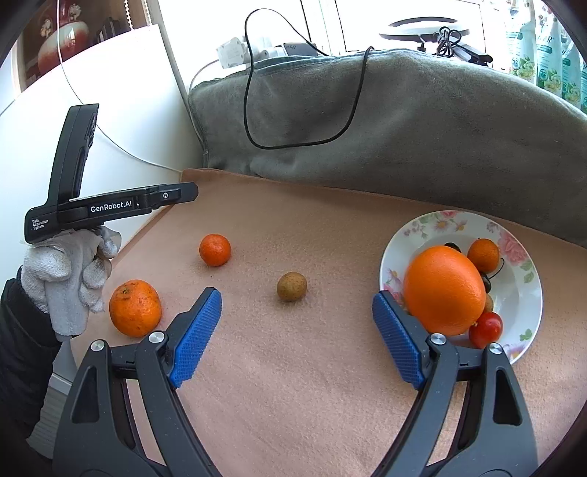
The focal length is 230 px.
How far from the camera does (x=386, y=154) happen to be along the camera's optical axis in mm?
222

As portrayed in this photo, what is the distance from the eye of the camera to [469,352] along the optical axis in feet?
0.193

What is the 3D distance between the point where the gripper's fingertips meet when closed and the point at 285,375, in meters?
0.092

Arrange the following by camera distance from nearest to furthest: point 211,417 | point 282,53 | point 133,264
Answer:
point 211,417 → point 282,53 → point 133,264

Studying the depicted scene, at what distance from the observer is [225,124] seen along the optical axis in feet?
1.169

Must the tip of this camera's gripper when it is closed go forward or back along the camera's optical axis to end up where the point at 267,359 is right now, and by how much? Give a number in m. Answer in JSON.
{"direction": "forward", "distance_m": 0.048}

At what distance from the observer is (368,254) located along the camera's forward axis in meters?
0.237

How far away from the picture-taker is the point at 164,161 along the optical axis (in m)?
0.383

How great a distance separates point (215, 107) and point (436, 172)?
35.7 cm

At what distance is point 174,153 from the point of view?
395 mm

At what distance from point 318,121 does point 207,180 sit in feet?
0.855

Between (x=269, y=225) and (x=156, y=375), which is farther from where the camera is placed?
(x=269, y=225)

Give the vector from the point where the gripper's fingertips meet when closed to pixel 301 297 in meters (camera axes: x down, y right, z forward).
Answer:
(0.028, 0.006, 0.090)

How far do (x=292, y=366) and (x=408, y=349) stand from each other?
0.131 meters

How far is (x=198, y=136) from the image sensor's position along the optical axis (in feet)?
1.357

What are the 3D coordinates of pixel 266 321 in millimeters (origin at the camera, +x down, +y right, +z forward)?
(87, -28, 207)

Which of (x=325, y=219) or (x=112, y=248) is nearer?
(x=112, y=248)

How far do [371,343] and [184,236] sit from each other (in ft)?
1.004

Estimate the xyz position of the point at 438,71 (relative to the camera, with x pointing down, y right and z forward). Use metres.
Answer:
(-0.156, 0.139, 0.144)

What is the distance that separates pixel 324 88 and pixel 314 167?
107 millimetres

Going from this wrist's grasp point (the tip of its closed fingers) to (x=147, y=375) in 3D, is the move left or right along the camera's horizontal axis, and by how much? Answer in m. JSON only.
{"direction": "left", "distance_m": 0.047}

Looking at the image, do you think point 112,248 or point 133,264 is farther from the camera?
point 133,264

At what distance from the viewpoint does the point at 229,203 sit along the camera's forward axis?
368mm

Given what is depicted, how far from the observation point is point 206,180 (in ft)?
1.369

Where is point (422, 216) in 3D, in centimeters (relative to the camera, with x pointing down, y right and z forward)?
(-1.6, 13.8, 21.9)

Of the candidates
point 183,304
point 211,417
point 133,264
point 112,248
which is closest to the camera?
point 211,417

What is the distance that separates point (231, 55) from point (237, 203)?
0.256m
